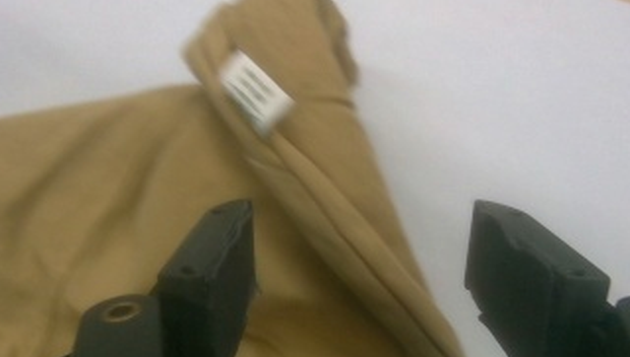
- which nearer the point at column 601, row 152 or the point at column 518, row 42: the point at column 601, row 152
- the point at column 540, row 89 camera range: 27 cm
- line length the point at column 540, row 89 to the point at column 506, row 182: 8 cm
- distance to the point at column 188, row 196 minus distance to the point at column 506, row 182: -3 cm
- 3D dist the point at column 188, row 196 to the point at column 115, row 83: 10 cm
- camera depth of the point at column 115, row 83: 25 cm
